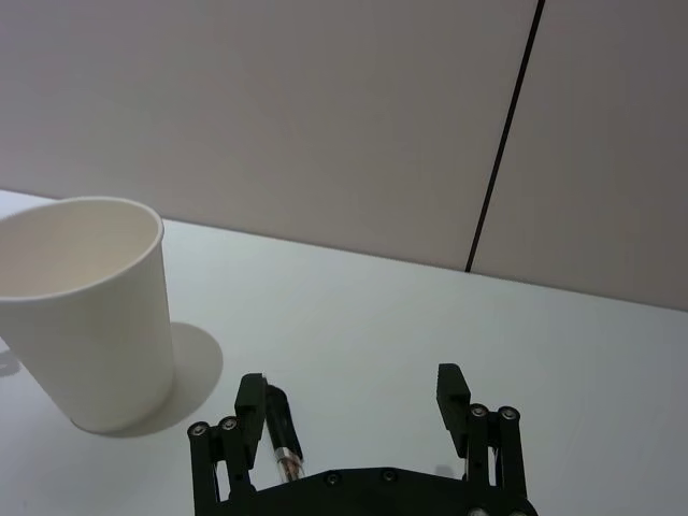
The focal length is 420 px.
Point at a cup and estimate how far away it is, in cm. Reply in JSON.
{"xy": [91, 312], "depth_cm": 19.1}
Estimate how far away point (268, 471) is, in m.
0.243
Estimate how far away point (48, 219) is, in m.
0.232
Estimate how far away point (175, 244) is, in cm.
40.9
